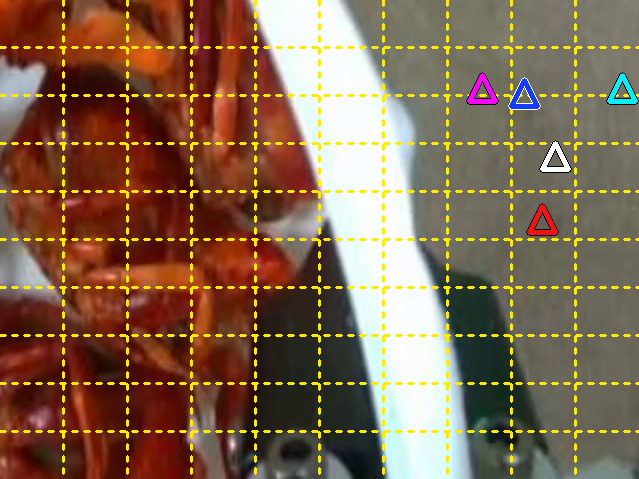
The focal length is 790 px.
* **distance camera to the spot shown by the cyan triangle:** 67.4 cm
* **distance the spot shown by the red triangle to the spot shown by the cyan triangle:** 11.0 cm
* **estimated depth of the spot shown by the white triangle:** 70.4 cm
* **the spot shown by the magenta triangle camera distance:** 70.6 cm
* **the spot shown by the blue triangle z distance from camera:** 69.8 cm
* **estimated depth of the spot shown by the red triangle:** 72.2 cm
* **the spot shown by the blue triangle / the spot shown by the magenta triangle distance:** 3.7 cm
